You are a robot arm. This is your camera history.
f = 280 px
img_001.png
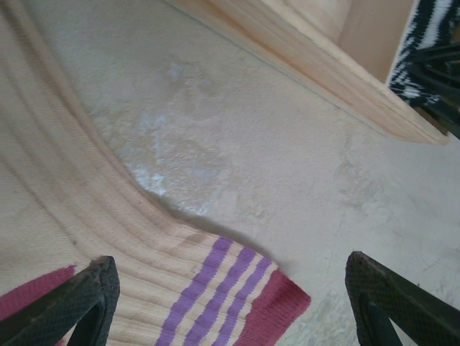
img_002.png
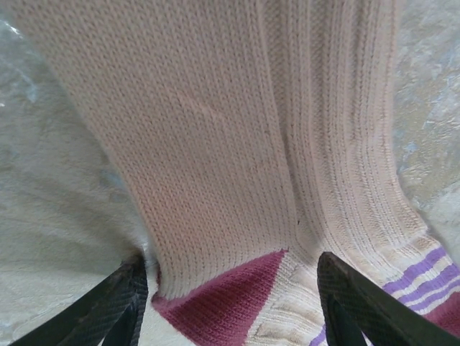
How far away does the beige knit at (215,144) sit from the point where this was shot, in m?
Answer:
Approximately 0.074 m
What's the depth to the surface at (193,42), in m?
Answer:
Approximately 0.062 m
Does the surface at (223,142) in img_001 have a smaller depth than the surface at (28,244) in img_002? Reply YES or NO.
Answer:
NO
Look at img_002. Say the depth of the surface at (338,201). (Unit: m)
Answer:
Approximately 0.094 m
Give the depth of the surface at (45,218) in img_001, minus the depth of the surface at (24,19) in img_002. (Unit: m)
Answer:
0.077 m
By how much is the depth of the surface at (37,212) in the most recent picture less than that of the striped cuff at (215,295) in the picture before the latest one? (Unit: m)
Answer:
0.112 m
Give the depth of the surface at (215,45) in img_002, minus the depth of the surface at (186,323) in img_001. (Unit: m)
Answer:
-0.120 m
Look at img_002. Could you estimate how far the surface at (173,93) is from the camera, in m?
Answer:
Approximately 0.066 m
